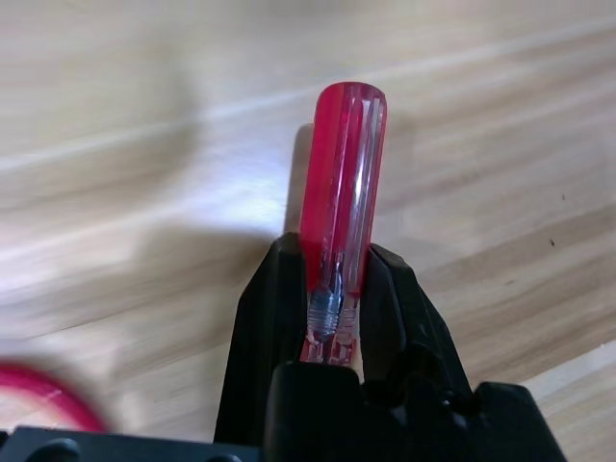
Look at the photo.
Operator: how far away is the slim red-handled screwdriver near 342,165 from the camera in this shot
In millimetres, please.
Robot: 118
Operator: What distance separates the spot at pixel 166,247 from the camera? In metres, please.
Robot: 0.139
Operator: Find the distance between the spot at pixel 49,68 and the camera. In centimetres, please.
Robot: 14.1
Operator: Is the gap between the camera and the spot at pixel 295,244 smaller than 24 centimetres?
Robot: Yes.
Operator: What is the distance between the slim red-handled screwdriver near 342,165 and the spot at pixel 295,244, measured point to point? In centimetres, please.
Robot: 2.9
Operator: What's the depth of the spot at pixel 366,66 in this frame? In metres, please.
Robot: 0.155
